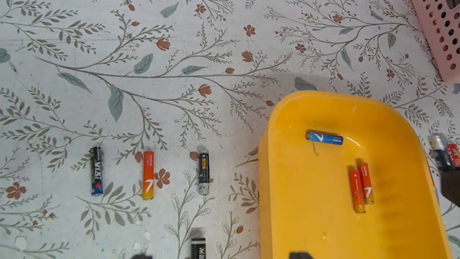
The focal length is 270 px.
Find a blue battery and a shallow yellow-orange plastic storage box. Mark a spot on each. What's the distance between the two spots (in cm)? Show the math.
Blue battery: at (313, 136), depth ≈ 31.1 cm
Shallow yellow-orange plastic storage box: at (383, 255), depth ≈ 28.4 cm
Difference across the image ≈ 13.1 cm
Depth difference = 31.1 - 28.4 = 2.7 cm
Total distance = √(difference across the image² + depth difference²) = √(13.1² + 2.7²) = 13.4 cm
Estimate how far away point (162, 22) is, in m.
0.340
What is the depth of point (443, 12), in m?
0.398
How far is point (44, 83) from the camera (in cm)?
28.3
